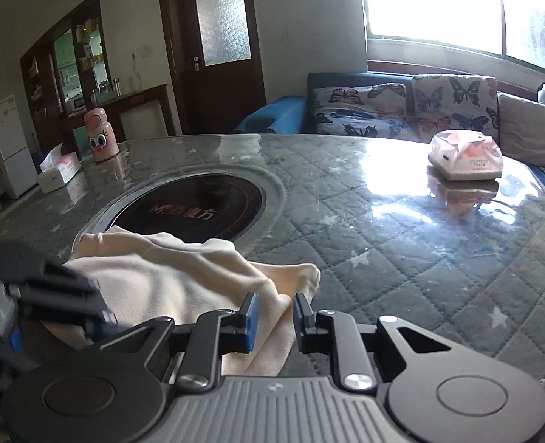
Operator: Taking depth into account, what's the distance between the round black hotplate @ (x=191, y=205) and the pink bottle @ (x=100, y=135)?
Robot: About 49.3 centimetres.
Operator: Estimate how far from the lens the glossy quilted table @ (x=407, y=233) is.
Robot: About 27.7 centimetres.
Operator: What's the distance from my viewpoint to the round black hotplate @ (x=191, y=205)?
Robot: About 39.3 centimetres.
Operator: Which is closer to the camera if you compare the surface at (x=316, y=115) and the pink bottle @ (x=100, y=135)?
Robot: The pink bottle @ (x=100, y=135).
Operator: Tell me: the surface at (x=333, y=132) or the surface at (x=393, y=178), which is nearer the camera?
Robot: The surface at (x=393, y=178).
